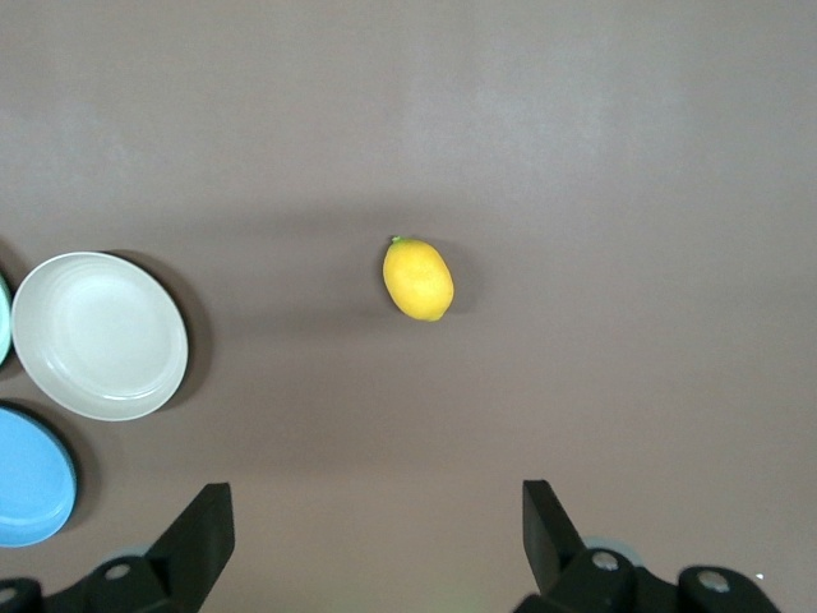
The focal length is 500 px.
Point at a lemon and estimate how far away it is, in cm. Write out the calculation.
Pixel: (418, 280)
Edges: (412, 317), (424, 241)
Size in pixels = √((424 - 412)² + (317 - 241)²) = 77 px
Physical size ≈ 7.5 cm
Depth = focal length · physical size / size in pixels = 500 · 7.5 / 77 = 48.7 cm
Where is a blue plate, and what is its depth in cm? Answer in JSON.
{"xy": [38, 478], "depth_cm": 59.5}
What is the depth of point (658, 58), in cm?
45.8
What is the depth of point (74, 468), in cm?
60.5
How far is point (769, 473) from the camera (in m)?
0.566
